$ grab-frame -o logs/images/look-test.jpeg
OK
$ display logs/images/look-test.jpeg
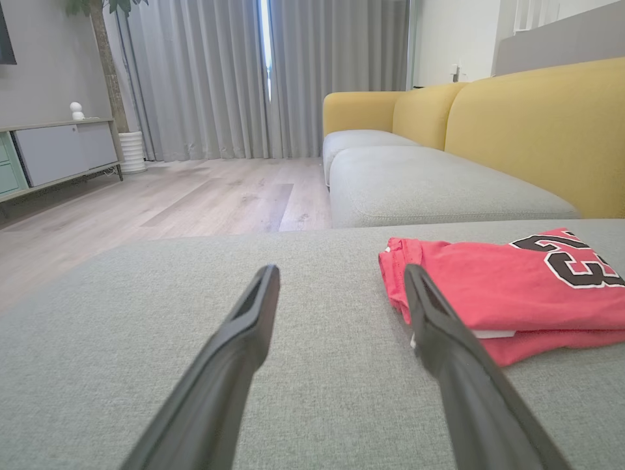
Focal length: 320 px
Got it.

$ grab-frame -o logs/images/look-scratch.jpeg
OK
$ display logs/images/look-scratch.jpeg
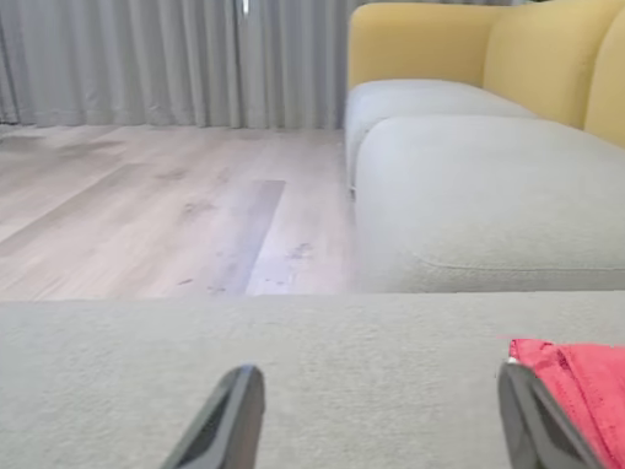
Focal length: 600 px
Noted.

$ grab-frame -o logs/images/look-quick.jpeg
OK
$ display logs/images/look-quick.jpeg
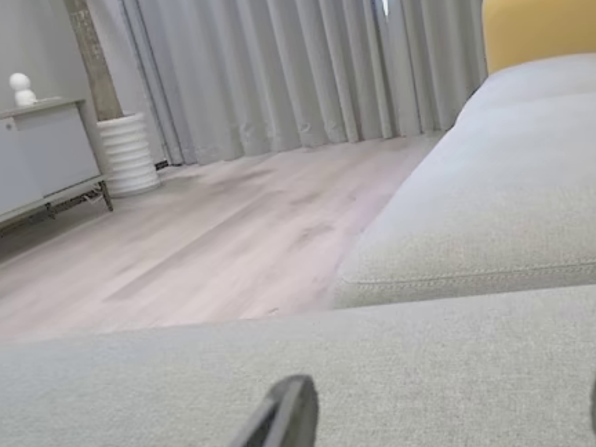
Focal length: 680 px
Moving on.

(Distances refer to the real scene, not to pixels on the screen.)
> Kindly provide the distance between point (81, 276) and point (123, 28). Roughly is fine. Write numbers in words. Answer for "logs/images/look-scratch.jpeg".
two hundred fifty-five centimetres
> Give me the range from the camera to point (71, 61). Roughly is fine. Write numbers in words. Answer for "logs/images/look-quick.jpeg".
three hundred seventy-seven centimetres
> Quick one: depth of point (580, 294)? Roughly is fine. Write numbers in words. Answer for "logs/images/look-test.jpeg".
twenty-four centimetres
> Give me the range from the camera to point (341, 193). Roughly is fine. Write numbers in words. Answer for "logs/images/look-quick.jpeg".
two hundred seventy-one centimetres
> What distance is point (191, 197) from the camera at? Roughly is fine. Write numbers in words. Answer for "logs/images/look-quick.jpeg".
three hundred twenty-six centimetres
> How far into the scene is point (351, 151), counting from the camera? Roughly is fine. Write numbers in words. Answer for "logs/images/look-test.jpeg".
one hundred fifty centimetres
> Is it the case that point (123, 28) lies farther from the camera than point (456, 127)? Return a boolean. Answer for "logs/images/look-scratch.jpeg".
true
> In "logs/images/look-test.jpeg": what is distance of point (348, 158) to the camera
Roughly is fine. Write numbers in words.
one hundred thirty-three centimetres
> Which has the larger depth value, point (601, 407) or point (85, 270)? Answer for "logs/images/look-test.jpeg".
point (85, 270)
